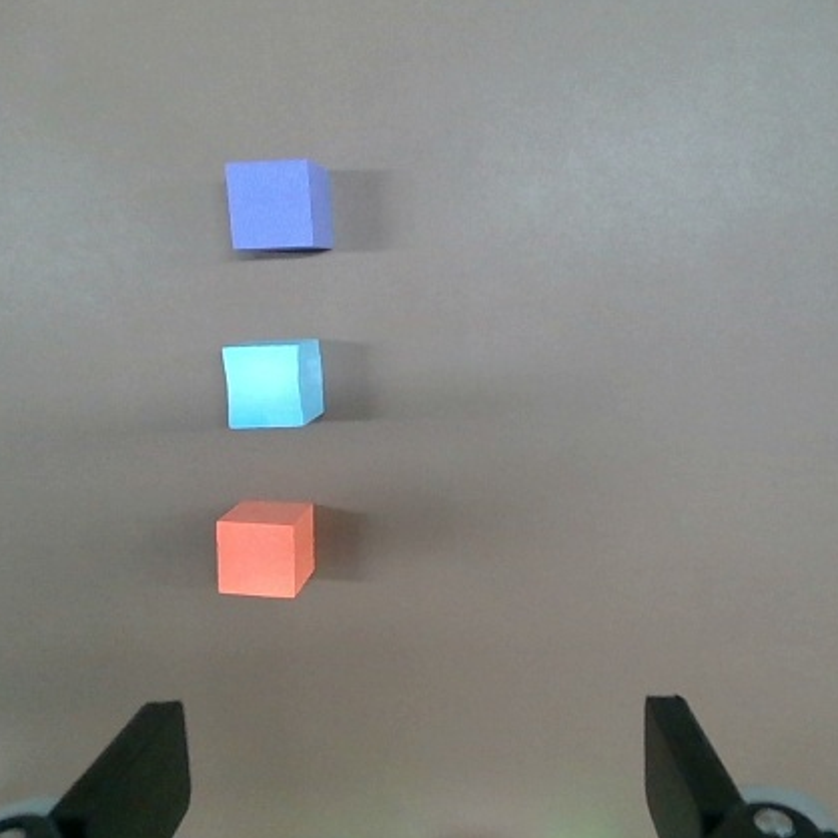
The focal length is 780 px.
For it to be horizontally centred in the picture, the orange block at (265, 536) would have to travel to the right.
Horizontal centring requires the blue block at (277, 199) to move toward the right.
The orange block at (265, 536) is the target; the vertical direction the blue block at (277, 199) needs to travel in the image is down.
